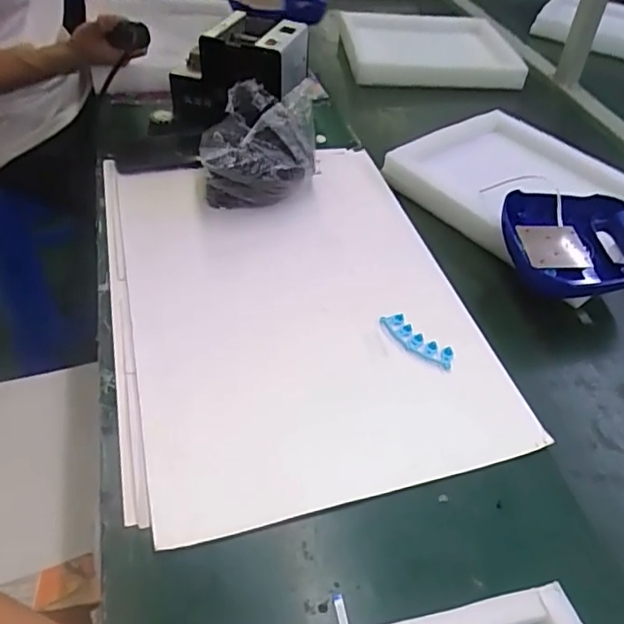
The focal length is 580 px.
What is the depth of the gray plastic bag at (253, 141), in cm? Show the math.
Edge pixels: (254, 79), (254, 207)
True size ≈ 17.4 cm
Size in pixels = 207 - 79 = 128 px
Distance from the camera = focal length * true size / size in pixels = 580 * 17.4 / 128 = 78.8 cm
